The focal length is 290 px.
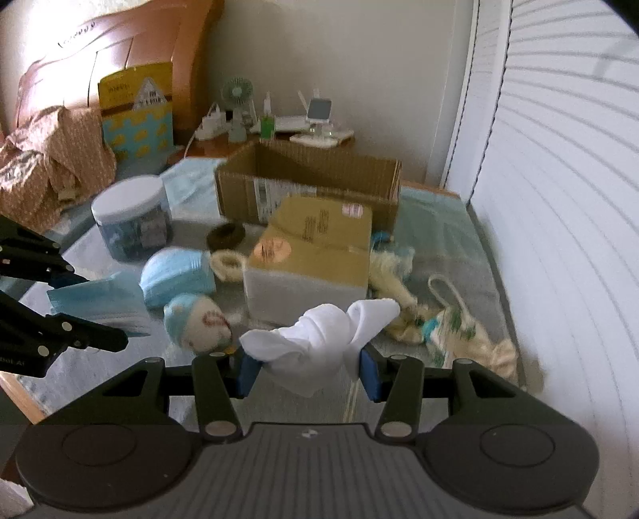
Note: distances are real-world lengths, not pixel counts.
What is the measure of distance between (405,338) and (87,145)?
952 mm

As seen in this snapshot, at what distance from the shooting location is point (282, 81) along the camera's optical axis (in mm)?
887

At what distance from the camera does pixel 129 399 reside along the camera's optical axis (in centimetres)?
5.9

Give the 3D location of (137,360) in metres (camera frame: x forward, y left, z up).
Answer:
(0.216, 0.147, -0.073)

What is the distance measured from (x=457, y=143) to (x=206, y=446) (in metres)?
0.973

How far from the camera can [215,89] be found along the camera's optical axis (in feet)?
3.082

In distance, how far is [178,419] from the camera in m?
0.181

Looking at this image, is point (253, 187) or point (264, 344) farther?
point (253, 187)

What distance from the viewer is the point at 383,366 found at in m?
0.099

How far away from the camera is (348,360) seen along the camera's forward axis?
127 millimetres

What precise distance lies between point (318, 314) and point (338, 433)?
80 mm

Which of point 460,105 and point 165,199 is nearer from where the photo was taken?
point 165,199

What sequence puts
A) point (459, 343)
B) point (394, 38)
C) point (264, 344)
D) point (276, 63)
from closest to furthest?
point (264, 344) → point (459, 343) → point (394, 38) → point (276, 63)

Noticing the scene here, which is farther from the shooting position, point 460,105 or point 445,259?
point 460,105

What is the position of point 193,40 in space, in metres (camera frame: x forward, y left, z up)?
(0.694, 0.381, 0.771)

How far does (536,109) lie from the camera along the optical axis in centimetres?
24.6

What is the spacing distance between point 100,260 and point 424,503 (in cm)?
40.2

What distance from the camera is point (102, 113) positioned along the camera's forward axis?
638 mm

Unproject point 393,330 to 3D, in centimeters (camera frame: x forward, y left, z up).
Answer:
(24.2, -7.1, -4.7)

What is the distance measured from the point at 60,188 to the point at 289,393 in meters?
0.828

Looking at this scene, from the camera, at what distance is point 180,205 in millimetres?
414

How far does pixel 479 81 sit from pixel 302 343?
825mm

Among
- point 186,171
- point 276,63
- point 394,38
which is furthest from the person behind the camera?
point 276,63
